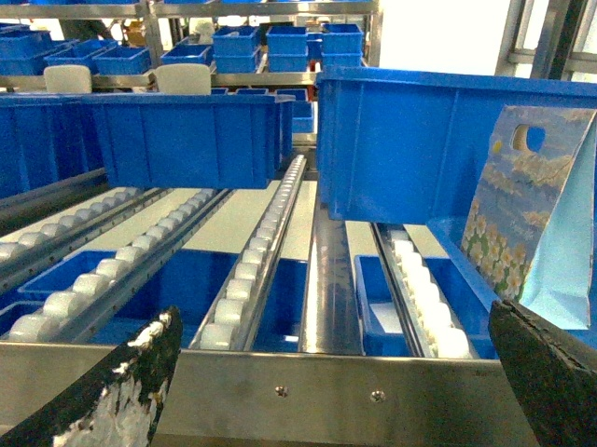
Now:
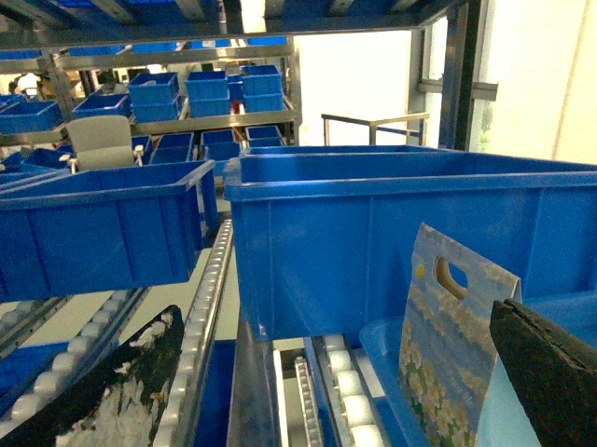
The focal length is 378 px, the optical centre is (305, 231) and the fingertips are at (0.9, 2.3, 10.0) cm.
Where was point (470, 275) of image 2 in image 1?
[549, 127]
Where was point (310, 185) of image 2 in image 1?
[402, 72]
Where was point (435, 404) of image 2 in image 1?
[494, 259]
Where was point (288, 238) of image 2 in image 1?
[374, 123]
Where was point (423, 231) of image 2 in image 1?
[505, 111]
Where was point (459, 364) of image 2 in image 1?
[524, 210]
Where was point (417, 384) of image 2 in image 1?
[478, 251]
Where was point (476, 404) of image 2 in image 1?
[536, 235]
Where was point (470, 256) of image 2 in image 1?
[551, 112]
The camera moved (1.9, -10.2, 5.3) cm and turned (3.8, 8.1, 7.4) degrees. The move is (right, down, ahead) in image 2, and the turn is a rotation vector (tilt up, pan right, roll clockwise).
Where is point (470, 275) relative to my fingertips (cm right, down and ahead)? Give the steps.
Same point in image 1: (549, 127)
Lens distortion: small
With the camera's turn undone = (549, 127) rotated by (-3.8, -8.1, -7.4) degrees = (464, 136)
Shift in y = 136 − 275 = -139 px
Pixels from centre = 136 − 231 = -95 px
Depth = (focal length × move down − pixels from centre × move ahead) / shift = (378 × (-10.2) − (-95) × 5.3) / (-139) = (-3855.6 − (-503.5)) / (-139) = -3352.1 / (-139) = 24.1 cm
Right of the camera ≈ 10.7 cm
Down from the camera ≈ 2.9 cm
From the fingertips = (right, down, depth) − fingertips = (10.7, 2.9, 24.1) − (0.9, 2.3, 10.0) = (9.8, 0.6, 14.1) cm
Would the fingertips close on that exact spot? no
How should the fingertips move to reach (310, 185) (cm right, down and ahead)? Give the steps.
Same point in image 1: (402, 72)
Lens distortion: small
With the camera's turn undone = (402, 72) rotated by (-3.8, -8.1, -7.4) degrees = (327, 97)
Shift in y = 97 − 185 = -88 px
Pixels from centre = 97 − 231 = -134 px
Depth = (focal length × move down − pixels from centre × move ahead) / shift = (378 × (-10.2) − (-134) × 5.3) / (-88) = (-3855.6 − (-710.2)) / (-88) = -3145.4 / (-88) = 35.7 cm
Right of the camera = (x − centre x) × depth / focal length = (310 − 305) × 35.7 / 378 = 0.5 cm
Down from the camera = (y − centre y) × depth / focal length = (185 − 231) × 35.7 / 378 = -4.3 cm
From the fingertips = (right, down, depth) − fingertips = (0.5, -4.3, 35.7) − (0.9, 2.3, 10.0) = (-0.4, -6.6, 25.7) cm
Would the fingertips close on that exact spot? no
